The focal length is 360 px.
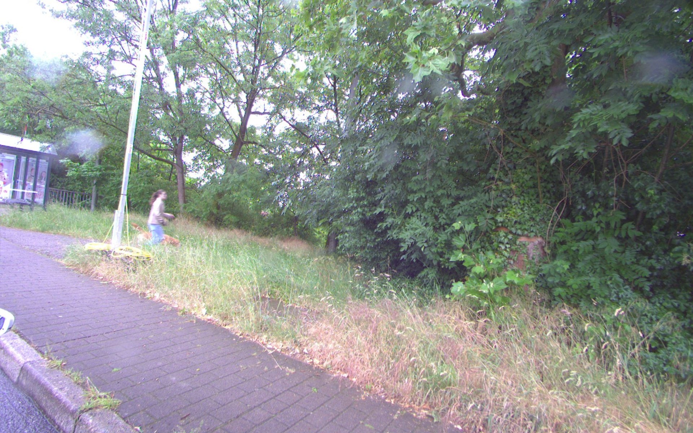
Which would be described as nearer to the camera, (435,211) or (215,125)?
(435,211)

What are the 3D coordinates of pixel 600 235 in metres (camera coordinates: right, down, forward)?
(2.62, 0.09, 3.71)

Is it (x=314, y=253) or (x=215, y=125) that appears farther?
(x=215, y=125)

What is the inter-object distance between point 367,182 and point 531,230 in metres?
2.29

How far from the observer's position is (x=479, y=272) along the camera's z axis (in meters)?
3.67

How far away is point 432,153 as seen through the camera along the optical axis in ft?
13.5

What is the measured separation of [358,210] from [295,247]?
8.85 m

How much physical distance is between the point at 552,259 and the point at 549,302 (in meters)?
0.47

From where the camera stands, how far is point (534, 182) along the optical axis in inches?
161

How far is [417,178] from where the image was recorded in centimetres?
443

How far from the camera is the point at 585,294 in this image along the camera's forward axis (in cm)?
372

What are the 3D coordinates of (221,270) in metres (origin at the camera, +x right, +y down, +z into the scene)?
(-2.45, 0.82, 6.90)

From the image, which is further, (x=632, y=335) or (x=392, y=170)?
(x=392, y=170)

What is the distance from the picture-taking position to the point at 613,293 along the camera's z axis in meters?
3.58

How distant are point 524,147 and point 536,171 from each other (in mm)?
301

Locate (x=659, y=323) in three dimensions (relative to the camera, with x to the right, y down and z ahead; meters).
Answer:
(2.84, 0.86, 3.25)

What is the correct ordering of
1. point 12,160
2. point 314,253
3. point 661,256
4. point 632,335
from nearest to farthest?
point 632,335 < point 661,256 < point 314,253 < point 12,160

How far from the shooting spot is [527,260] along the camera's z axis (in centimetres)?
408

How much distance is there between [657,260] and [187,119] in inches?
528

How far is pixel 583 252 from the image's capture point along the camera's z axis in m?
3.69

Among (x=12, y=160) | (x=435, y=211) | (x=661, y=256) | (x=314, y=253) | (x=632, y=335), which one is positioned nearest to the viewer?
(x=632, y=335)

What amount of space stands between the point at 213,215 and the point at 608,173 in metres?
14.8

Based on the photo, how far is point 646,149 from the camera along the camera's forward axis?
3.87m
